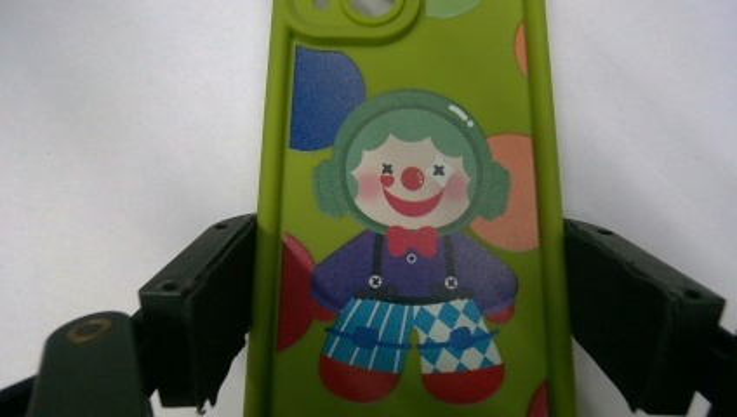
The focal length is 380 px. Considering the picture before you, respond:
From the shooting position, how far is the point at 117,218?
0.105 meters

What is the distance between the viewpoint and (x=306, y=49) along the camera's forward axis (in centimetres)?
9.0

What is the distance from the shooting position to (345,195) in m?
0.083

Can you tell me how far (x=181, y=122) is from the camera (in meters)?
0.109

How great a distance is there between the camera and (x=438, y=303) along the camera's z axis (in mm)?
78

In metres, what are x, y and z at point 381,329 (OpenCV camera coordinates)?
(0.003, 0.024, 0.077)

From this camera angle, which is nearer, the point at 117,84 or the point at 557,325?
the point at 557,325

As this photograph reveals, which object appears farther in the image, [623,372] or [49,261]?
[49,261]

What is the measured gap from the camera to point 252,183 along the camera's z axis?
105 millimetres

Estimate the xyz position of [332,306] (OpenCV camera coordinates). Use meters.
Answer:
(-0.007, 0.020, 0.078)

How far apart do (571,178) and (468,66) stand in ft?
0.141

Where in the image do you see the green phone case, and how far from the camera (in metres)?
(409, 218), 0.081 metres

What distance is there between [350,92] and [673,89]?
0.304 ft

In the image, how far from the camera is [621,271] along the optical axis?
0.065 m

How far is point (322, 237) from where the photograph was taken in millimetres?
81

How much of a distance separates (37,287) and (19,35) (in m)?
0.078

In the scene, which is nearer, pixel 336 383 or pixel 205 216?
pixel 336 383

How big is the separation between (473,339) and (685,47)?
0.106 metres
